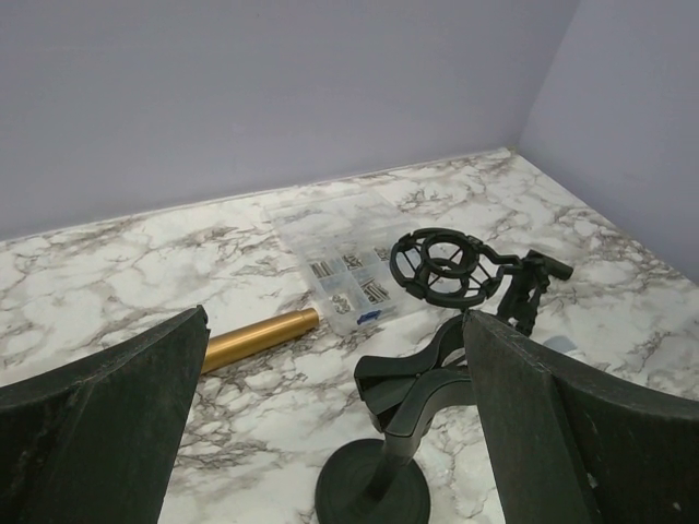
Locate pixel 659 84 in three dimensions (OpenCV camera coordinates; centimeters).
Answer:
(52.8, -31.4, 72.7)

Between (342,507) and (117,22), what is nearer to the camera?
(342,507)

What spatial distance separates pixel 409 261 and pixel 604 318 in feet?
1.291

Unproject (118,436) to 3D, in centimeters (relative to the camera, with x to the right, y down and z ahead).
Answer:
(-5.3, 3.8, 9.6)

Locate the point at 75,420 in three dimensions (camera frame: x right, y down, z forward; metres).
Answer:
(-0.053, 0.030, 0.081)

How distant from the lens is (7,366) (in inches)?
17.72

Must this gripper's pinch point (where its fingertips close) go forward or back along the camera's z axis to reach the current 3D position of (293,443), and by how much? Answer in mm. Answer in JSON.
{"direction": "forward", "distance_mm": 285}

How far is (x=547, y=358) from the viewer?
0.097 m

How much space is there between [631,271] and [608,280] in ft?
0.202

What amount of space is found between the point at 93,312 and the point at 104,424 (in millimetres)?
496

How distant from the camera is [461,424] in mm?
476

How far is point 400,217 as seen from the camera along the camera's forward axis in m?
0.731

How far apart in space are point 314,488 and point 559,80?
35.18 inches

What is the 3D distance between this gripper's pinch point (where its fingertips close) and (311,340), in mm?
388

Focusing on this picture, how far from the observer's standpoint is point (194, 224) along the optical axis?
2.131 feet

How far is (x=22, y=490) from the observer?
0.069 meters

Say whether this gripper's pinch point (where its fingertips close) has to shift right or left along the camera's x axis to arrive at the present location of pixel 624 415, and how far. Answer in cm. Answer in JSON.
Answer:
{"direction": "right", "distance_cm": 4.6}

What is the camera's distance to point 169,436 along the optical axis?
0.398 ft

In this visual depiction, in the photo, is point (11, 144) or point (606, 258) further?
point (606, 258)

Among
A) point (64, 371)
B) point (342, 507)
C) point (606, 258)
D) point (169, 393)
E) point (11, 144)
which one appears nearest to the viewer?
point (64, 371)

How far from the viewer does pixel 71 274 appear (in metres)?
0.549

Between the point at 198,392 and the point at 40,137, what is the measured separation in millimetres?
375

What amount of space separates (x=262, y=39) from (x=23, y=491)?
61.3 cm

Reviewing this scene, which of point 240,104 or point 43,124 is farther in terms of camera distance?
point 240,104

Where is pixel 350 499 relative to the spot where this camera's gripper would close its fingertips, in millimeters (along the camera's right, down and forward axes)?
(4, 195, 242)

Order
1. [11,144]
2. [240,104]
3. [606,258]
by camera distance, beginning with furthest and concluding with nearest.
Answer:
[606,258] > [240,104] > [11,144]

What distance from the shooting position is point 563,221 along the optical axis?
0.797 metres
